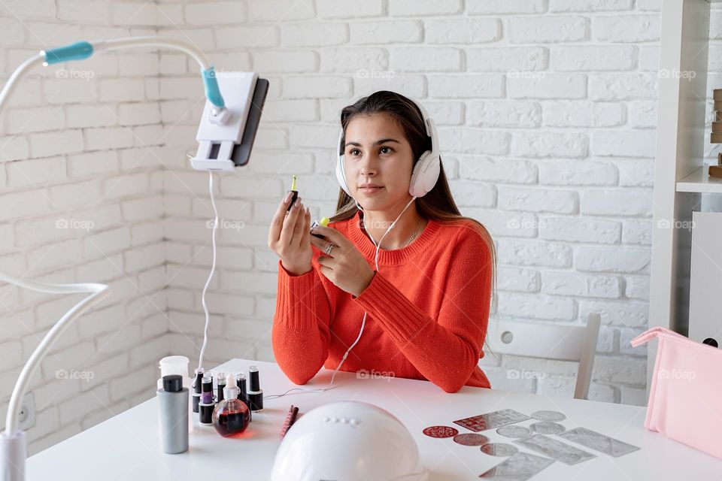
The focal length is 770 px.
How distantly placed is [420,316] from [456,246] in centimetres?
24

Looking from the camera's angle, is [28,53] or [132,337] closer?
[28,53]

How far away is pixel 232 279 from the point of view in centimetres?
257

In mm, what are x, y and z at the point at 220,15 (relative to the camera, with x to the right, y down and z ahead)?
(-444, -713, 2447)

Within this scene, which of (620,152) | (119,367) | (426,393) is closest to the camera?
(426,393)

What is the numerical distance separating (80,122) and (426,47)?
1.02m

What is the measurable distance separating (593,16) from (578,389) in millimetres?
949

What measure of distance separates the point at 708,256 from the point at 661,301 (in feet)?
0.44

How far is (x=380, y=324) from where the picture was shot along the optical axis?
1512 mm

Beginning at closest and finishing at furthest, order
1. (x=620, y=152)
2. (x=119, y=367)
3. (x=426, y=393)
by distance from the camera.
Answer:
(x=426, y=393) → (x=620, y=152) → (x=119, y=367)

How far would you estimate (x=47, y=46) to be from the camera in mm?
2100

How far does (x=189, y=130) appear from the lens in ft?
8.34

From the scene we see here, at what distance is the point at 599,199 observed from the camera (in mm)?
2051

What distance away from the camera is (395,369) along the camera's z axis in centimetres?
168

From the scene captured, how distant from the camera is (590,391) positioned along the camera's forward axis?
2119 mm

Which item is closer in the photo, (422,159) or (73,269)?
(422,159)

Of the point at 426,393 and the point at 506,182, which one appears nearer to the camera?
the point at 426,393

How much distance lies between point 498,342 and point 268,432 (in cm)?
79

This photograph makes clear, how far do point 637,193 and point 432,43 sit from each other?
70 cm

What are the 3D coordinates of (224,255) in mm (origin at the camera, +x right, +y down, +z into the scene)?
(-453, 51, 2568)

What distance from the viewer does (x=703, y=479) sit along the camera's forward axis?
44.1 inches

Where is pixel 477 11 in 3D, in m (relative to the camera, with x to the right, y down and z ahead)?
(0.32, -0.63, 2.12)

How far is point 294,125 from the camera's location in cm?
239
